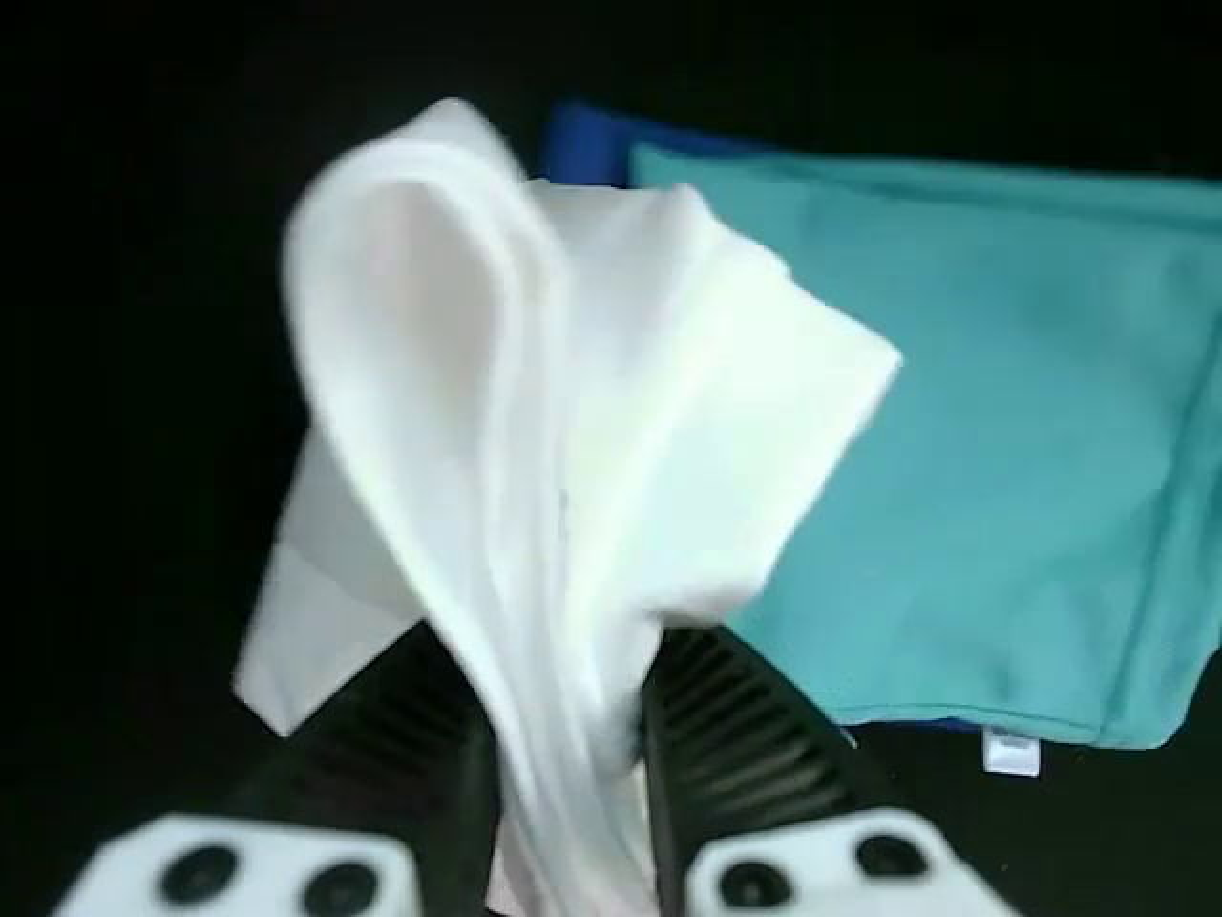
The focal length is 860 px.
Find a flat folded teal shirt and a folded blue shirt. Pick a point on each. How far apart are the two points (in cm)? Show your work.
Flat folded teal shirt: at (993, 423), depth ≈ 24.5 cm
Folded blue shirt: at (583, 140), depth ≈ 22.6 cm
Difference across the image ≈ 13.6 cm
Depth difference = 24.5 - 22.6 = 1.9 cm
Distance = √(difference across the image² + depth difference²) = √(13.6² + 1.9²) = 13.7 cm
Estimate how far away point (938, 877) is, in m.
0.074
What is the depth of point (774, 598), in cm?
24.2
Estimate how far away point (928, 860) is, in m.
0.076
